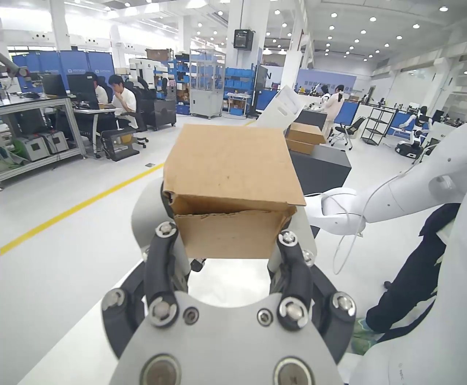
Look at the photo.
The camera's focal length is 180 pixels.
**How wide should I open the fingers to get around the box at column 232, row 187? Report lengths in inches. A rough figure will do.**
Something like 3 inches.

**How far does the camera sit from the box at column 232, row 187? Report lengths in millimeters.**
The box at column 232, row 187 sits about 102 millimeters away.

